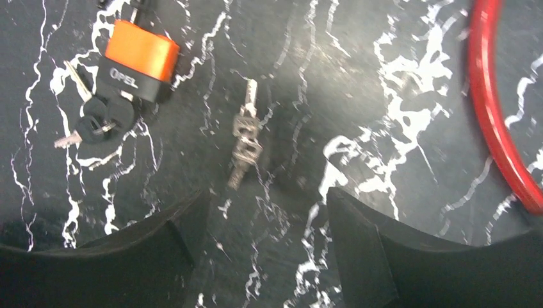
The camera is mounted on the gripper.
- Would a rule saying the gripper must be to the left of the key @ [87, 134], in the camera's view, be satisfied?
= no
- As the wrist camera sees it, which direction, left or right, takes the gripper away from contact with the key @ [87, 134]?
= right
